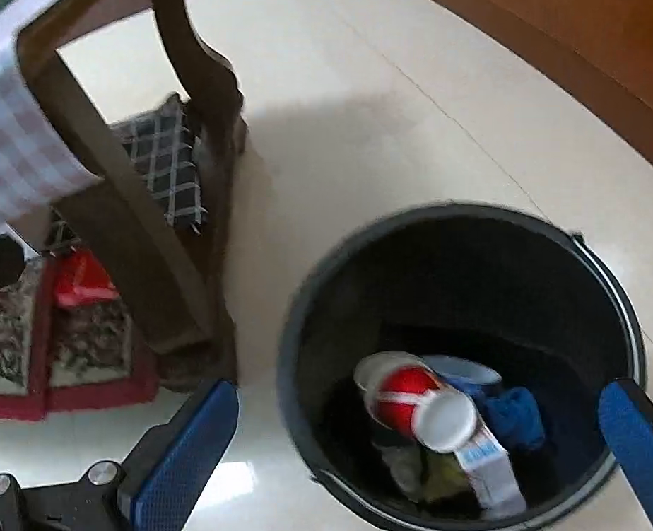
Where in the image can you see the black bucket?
[461, 376]

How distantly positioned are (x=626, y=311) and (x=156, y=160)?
2.045 ft

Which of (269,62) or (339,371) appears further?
(269,62)

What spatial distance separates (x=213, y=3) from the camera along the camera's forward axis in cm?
133.5

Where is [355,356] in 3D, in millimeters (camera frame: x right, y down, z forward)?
(24, 81, 383)

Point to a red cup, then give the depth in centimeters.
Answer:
(417, 401), 31.4 centimeters

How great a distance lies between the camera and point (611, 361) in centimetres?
25.0

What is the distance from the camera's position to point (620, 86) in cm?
58.2

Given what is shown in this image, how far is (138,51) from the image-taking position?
116.4 cm

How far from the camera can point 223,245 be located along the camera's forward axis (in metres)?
0.555

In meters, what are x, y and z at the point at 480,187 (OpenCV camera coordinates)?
(0.235, -0.121, 0.629)

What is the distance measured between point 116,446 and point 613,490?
61.5cm

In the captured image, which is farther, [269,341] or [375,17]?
[375,17]

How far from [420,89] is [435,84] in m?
0.037

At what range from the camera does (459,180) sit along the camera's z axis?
2.116 ft

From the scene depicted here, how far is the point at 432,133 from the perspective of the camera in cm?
71.6

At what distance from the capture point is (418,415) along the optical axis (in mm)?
305

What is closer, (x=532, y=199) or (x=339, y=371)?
(x=339, y=371)

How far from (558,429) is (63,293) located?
1.962 ft
